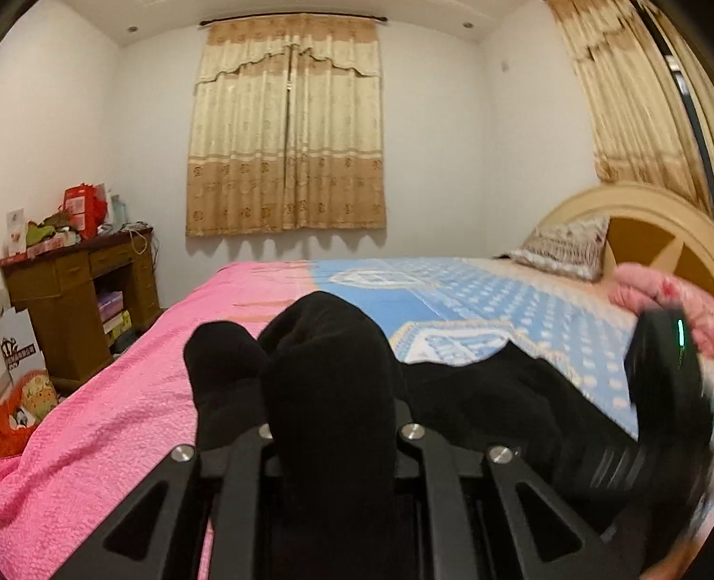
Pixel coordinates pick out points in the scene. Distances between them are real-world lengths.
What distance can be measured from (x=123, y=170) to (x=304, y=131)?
56.66 inches

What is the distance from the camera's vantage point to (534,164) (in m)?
1.500

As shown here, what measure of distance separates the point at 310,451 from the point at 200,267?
2.112 meters

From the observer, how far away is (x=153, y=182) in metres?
1.612

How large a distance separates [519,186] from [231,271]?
185.0cm

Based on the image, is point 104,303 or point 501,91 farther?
point 501,91

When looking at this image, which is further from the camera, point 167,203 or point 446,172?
point 446,172

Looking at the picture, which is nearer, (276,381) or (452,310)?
(276,381)

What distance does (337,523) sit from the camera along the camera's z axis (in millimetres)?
61

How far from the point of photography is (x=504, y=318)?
584 millimetres

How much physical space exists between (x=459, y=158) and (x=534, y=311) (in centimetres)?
178.1

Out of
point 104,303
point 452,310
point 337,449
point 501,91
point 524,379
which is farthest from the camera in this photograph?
point 501,91

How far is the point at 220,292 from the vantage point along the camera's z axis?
72.4 cm

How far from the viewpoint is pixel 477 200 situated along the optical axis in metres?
2.102

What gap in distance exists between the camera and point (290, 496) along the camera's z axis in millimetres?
64

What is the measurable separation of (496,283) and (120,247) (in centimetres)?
191.7

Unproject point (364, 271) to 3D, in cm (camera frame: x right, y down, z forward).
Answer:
(2.5, -6.7, 102.7)

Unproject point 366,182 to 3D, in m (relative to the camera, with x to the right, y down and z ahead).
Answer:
(0.071, -0.750, 1.920)

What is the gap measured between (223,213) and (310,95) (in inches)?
41.08

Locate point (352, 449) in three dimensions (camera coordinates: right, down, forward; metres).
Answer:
(-0.001, 0.045, 0.073)

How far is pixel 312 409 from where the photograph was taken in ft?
0.258

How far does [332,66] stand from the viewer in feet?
5.417

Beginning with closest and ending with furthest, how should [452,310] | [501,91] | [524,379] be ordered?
1. [524,379]
2. [452,310]
3. [501,91]
